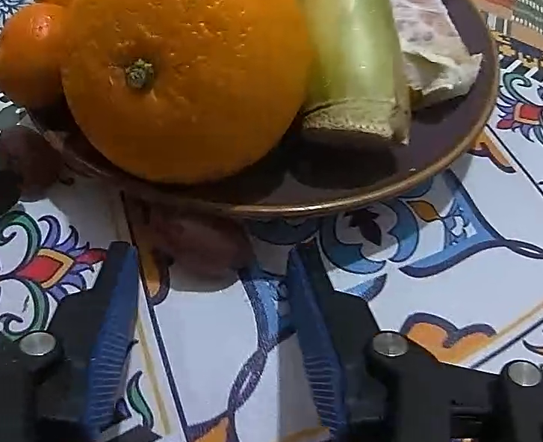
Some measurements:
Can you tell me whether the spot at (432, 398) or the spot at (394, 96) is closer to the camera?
The spot at (432, 398)
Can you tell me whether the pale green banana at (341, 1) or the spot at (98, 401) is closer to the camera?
The spot at (98, 401)
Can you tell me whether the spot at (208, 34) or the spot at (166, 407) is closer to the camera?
The spot at (208, 34)
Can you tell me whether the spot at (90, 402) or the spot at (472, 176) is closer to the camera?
The spot at (90, 402)
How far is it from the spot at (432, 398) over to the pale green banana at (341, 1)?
About 10.4 cm
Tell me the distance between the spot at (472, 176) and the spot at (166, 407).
About 12.8 cm
